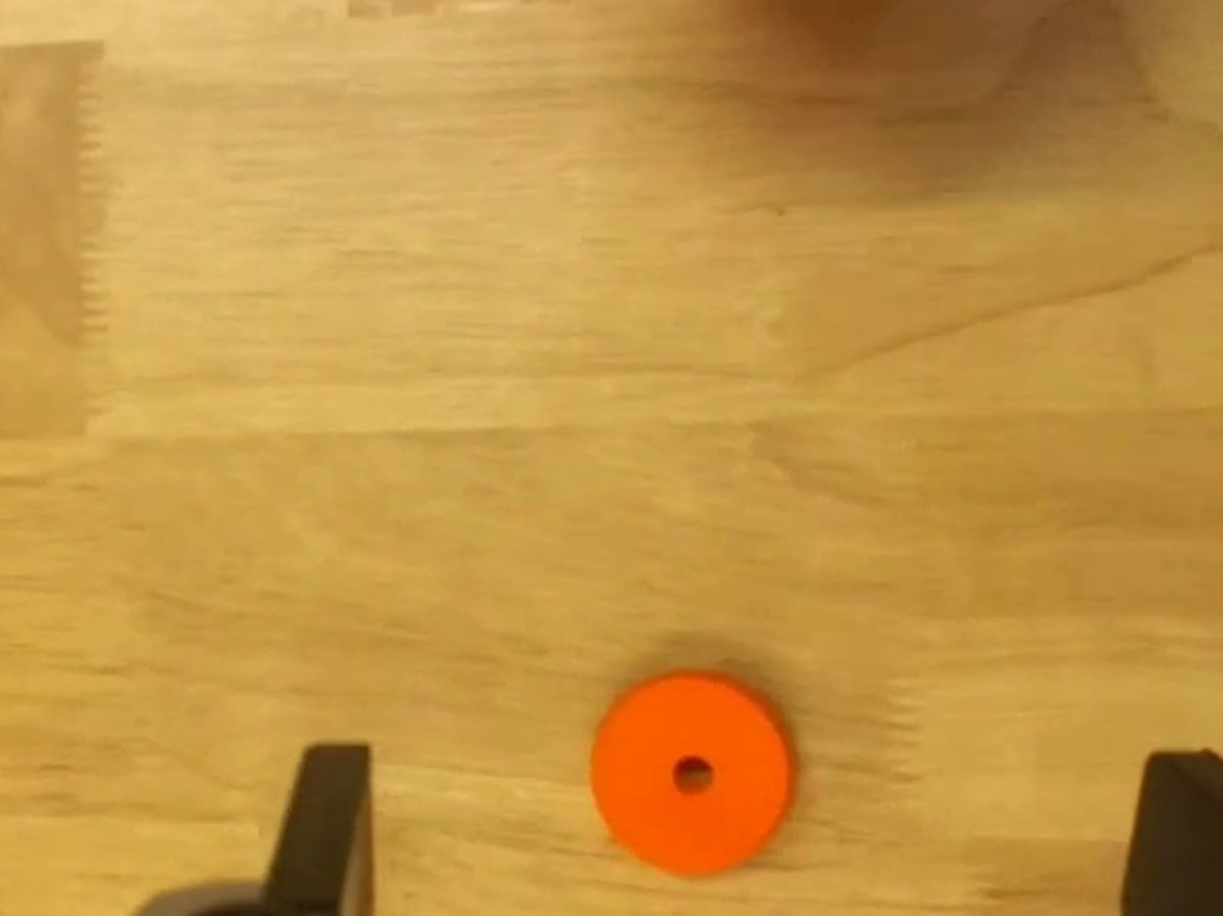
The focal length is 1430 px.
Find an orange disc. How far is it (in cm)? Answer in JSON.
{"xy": [687, 763], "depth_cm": 26.0}
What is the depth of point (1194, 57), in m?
0.243
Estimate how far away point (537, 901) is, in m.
0.273
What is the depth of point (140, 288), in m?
0.278
